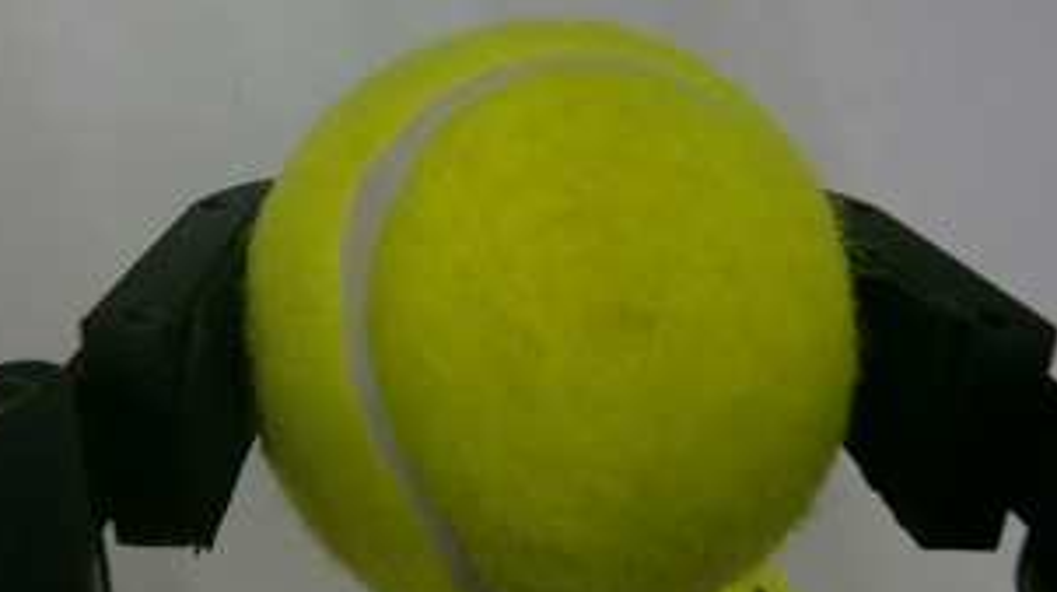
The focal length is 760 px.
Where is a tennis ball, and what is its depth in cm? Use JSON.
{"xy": [551, 320], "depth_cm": 6.4}
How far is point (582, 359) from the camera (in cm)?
6.3
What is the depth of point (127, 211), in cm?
17.8
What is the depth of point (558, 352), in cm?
6.3
